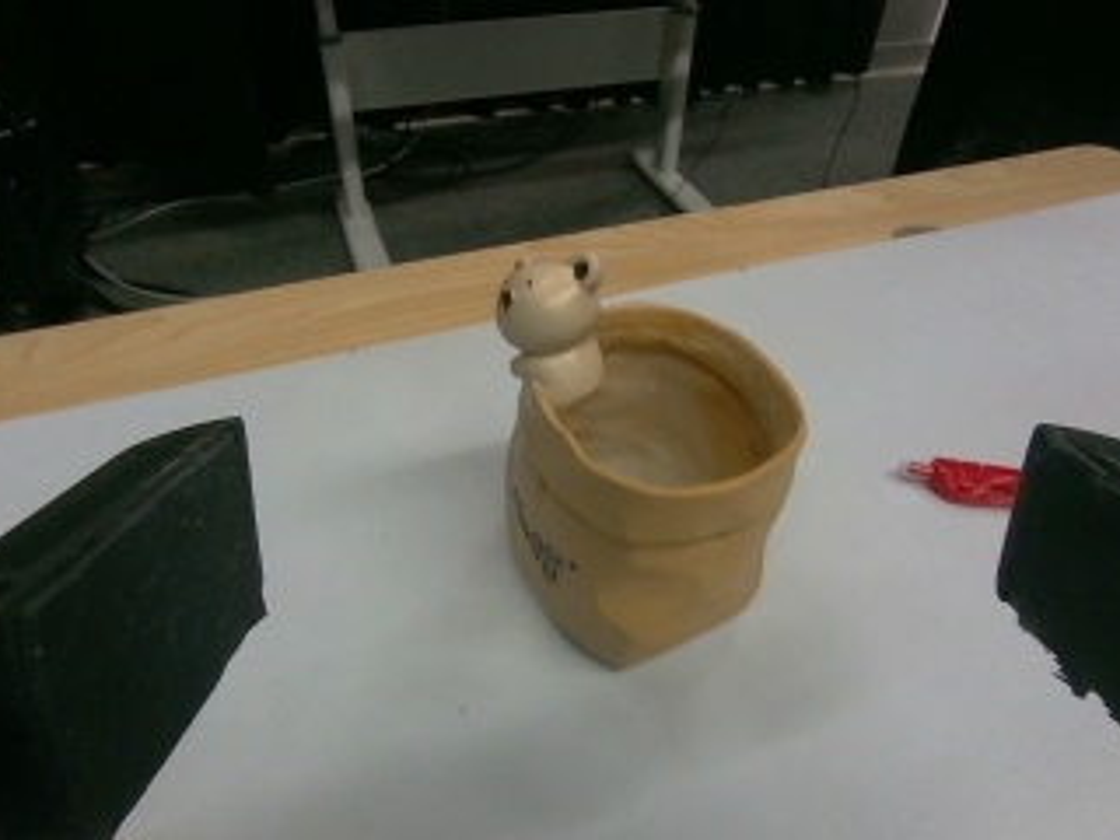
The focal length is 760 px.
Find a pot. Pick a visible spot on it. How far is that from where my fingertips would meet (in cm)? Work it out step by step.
Where the fingertips would meet: pixel (621, 471), depth ~ 11.4 cm
Pot: pixel (656, 509), depth ~ 17.7 cm
Forward = object depth - fingertip depth = 17.7 - 11.4 = 6.3 cm
Right of the fingertips ~ 1.4 cm
Down from the fingertips ~ 1.3 cm
Straight-line distance = sqrt(forward**2 + right**2 + down**2) = sqrt(6.3**2 + 1.4**2 + 1.3**2) = 6.6 cm
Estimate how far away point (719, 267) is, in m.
0.436
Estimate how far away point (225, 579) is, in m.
0.081
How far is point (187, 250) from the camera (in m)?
1.683
